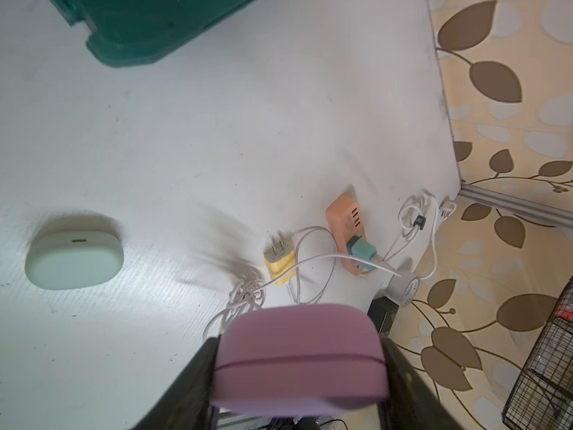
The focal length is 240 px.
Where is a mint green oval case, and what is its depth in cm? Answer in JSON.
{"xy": [73, 255], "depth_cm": 18.4}
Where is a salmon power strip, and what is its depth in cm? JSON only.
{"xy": [343, 219], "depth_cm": 37.8}
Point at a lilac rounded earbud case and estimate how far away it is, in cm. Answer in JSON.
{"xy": [299, 357], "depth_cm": 7.3}
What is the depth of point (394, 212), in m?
0.545
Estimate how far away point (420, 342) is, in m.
0.748
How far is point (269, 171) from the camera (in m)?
0.298
